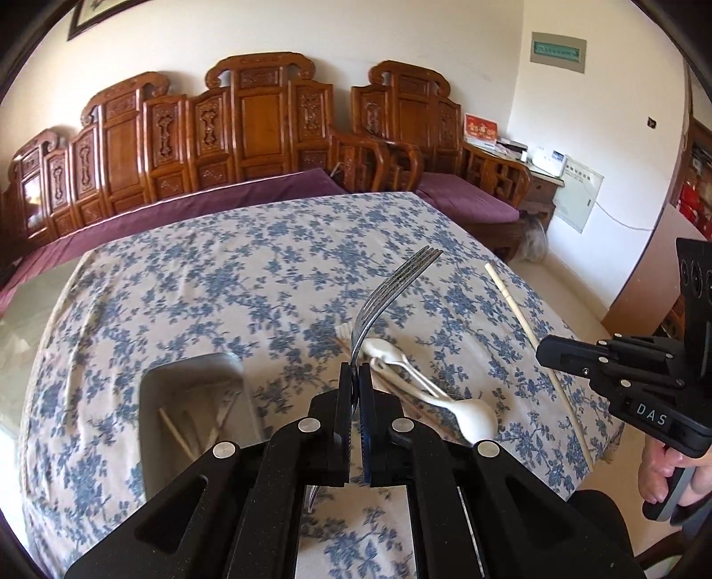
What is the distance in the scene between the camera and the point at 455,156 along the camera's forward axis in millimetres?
1425

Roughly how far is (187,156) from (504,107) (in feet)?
6.67

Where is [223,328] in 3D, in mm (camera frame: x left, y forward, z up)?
(182, 345, -35)

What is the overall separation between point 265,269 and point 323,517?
38.2 cm

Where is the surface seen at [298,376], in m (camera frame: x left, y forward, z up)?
(0.066, 0.306, -0.085)

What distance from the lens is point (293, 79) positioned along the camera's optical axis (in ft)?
3.10

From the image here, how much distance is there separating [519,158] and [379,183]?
1300 millimetres

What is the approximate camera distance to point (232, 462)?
6.0cm

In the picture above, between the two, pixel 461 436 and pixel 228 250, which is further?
pixel 228 250

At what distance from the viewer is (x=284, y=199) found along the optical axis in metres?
0.94

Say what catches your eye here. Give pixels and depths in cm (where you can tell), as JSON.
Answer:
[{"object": "grey bin", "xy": [196, 379], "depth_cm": 26.1}, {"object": "metal fork", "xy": [392, 290]}]

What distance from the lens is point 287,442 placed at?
70 millimetres

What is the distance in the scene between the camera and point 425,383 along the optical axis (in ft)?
0.99

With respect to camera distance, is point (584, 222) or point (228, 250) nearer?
point (228, 250)

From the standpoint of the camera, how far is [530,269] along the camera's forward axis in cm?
151.1

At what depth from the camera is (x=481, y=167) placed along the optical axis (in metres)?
1.29

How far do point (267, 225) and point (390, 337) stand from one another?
1.257 ft

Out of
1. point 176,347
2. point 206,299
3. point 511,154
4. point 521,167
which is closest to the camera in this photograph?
point 176,347
